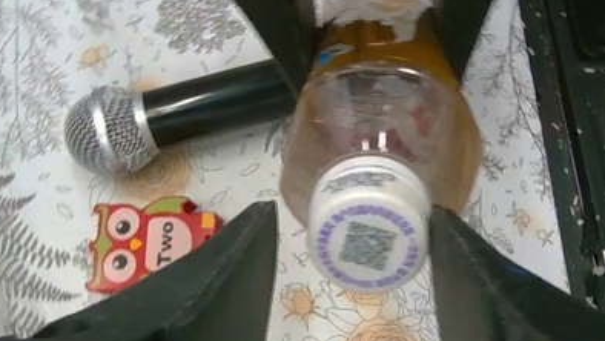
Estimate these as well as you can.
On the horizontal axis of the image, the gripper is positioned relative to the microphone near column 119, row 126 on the right.
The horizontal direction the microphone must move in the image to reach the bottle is right.
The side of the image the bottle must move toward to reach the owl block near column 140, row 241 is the left.
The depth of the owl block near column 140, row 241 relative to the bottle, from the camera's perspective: farther.
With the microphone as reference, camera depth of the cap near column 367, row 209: closer.
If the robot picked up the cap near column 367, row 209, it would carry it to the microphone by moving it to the left in the frame.
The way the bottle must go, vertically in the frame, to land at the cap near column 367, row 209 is down.
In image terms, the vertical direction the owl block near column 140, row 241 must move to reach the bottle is up.
